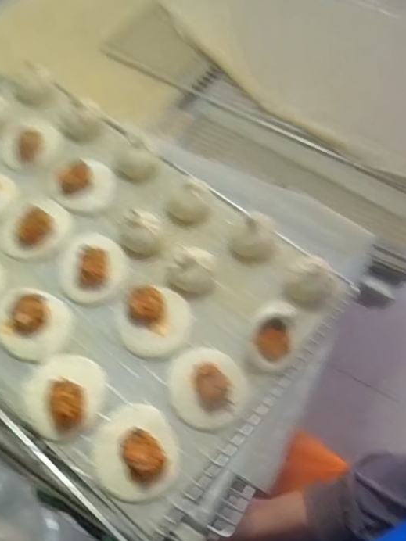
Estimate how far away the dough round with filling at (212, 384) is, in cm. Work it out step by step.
Opposite edges: (207, 347), (207, 431)
Physical size ≈ 8.9 cm
Size in the image = 431 - 347 = 84 px
Focal length ≈ 480 px
Distance = focal length × physical size / size in the image = 480 × 8.9 / 84 = 50.9 cm
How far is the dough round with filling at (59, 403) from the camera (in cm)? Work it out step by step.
Opposite edges: (63, 354), (63, 440)
Physical size ≈ 9.0 cm
Size in the image = 440 - 354 = 86 px
Distance = focal length × physical size / size in the image = 480 × 9.0 / 86 = 50.2 cm
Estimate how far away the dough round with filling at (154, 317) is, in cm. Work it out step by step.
Opposite edges: (115, 319), (193, 319)
Physical size ≈ 8.8 cm
Size in the image = 193 - 115 = 78 px
Distance = focal length × physical size / size in the image = 480 × 8.8 / 78 = 54.2 cm
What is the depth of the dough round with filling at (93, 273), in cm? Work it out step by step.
Opposite edges: (93, 232), (93, 306)
Physical size ≈ 8.8 cm
Size in the image = 306 - 232 = 74 px
Distance = focal length × physical size / size in the image = 480 × 8.8 / 74 = 57.1 cm
